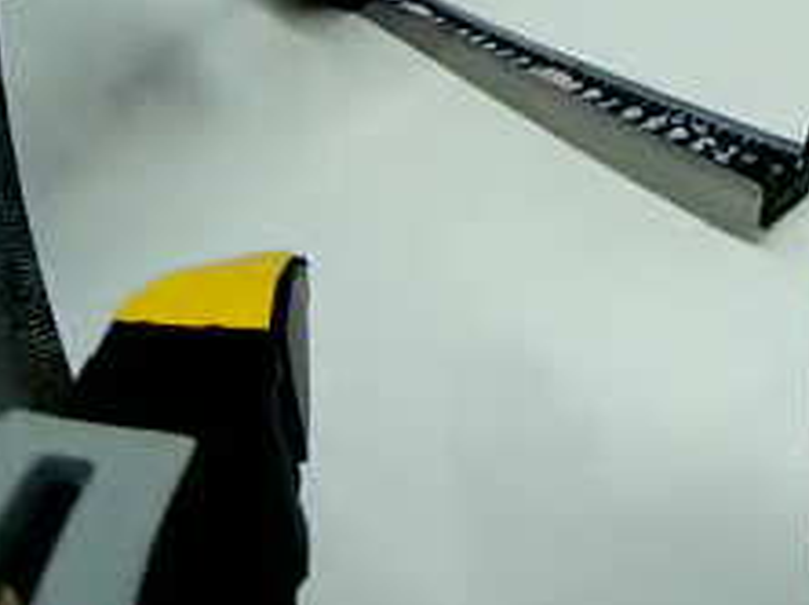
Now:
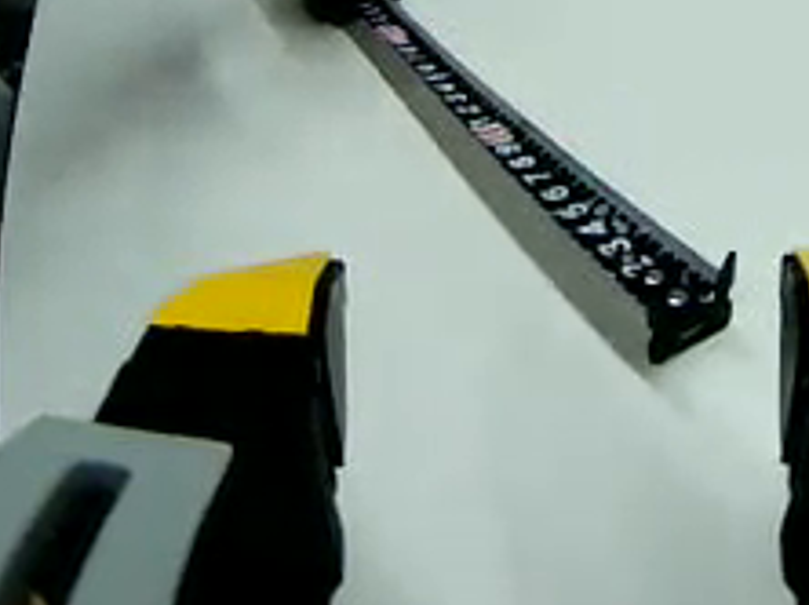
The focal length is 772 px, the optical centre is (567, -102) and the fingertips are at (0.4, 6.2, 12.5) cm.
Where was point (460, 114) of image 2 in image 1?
[513, 66]
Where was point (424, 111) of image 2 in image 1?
[470, 68]
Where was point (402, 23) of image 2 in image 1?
out of view
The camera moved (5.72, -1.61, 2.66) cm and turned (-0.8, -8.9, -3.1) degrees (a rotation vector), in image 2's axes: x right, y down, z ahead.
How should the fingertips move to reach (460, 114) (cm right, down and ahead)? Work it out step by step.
Match in image 1: (513, 66)
Lens distortion: small
With the camera's turn undone = (513, 66) rotated by (0.8, 8.9, 3.1) degrees = (624, 55)
Parallax in x = 624 - 460 = 164 px
Pixels from centre = 624 - 567 = 57 px
Depth = (focal length * move right - pixels from centre * move ahead) / parallax = (772 * 5.72 - 57 * 2.66) / 164 = (4415.84 - 151.62) / 164 = 4264.22 / 164 = 26.0 cm
Right of the camera: about -3.7 cm
Down from the camera: about 7.6 cm
From the fingertips = (right, down, depth) - fingertips = (-3.7, 7.6, 26.0) - (0.4, 6.2, 12.5) = (-4.1, 1.4, 13.5) cm
Between the fingers? no
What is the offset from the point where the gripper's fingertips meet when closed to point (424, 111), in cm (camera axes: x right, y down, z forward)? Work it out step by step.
Match in image 1: (470, 68)
Lens distortion: small
With the camera's turn undone = (470, 68) rotated by (0.8, 8.9, 3.1) degrees = (582, 53)
Parallax in x = 582 - 424 = 158 px
Pixels from centre = 582 - 567 = 15 px
Depth = (focal length * move right - pixels from centre * move ahead) / parallax = (772 * 5.72 - 15 * 2.66) / 158 = (4415.84 - 39.9) / 158 = 4375.94 / 158 = 27.7 cm
Right of the camera: about -5.3 cm
Down from the camera: about 8.0 cm
From the fingertips = (right, down, depth) - fingertips = (-5.3, 8.0, 27.7) - (0.4, 6.2, 12.5) = (-5.7, 1.8, 15.2) cm
Between the fingers? no
